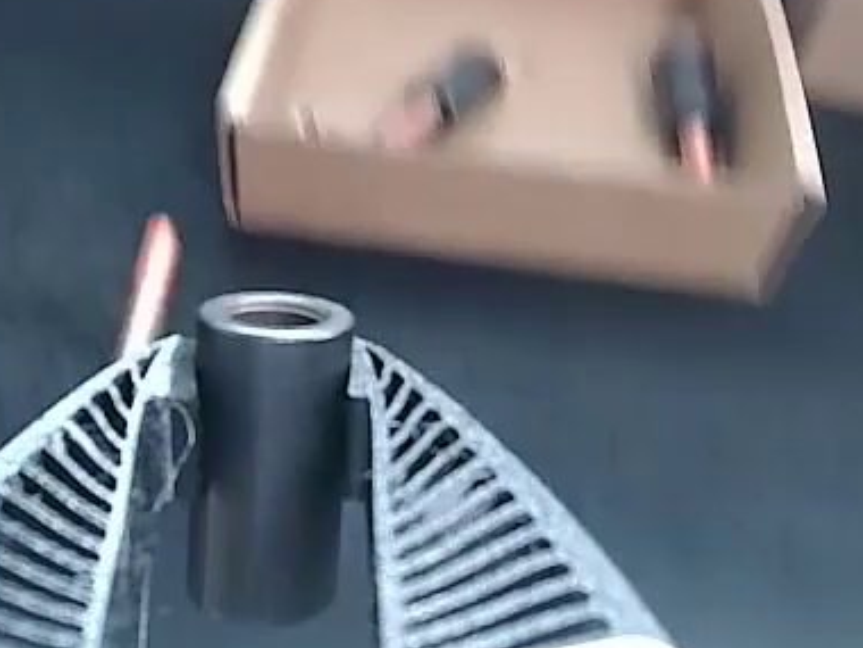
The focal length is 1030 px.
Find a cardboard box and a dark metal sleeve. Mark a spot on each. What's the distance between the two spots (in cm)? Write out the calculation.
Cardboard box: at (559, 180), depth ≈ 26.4 cm
Dark metal sleeve: at (273, 351), depth ≈ 12.1 cm
Gap across the image ≈ 7.5 cm
Depth gap = 26.4 - 12.1 = 14.3 cm
Straight-line distance = √(gap across the image² + depth gap²) = √(7.5² + 14.3²) = 16.1 cm
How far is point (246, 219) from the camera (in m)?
0.30
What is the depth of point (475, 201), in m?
0.28
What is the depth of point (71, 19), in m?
0.38
